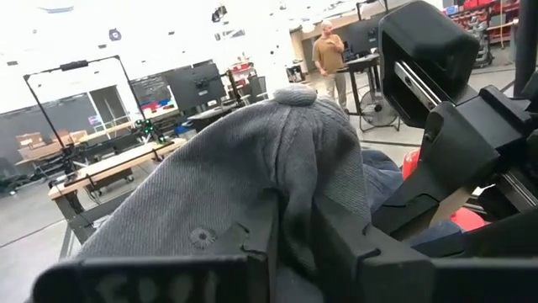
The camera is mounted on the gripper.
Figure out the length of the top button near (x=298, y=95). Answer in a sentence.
Tip to tip, the top button near (x=298, y=95) measures about 0.6 inches.
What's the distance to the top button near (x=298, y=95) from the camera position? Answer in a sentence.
The top button near (x=298, y=95) lies at roughly 4.0 inches from the camera.
